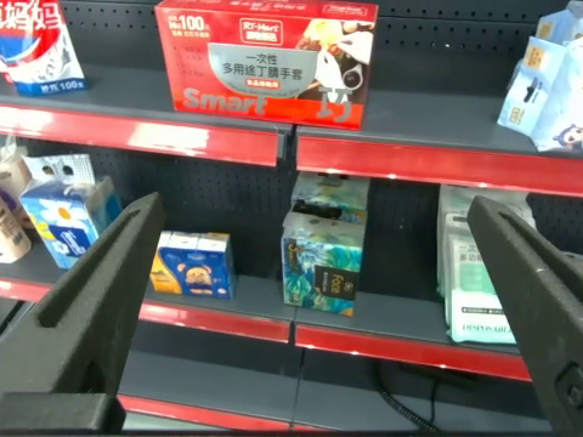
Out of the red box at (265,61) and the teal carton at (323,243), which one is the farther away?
teal carton
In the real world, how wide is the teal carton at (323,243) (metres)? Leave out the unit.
0.125
